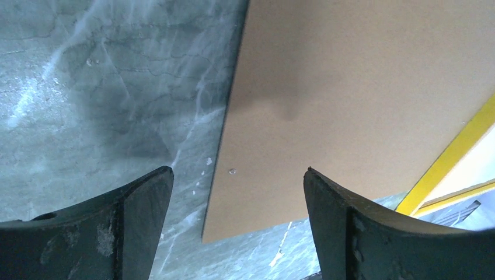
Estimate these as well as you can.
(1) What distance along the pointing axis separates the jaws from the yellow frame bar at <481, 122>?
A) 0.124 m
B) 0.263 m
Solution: A) 0.124 m
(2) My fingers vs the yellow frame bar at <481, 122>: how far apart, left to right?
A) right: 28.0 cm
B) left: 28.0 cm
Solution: A) right: 28.0 cm
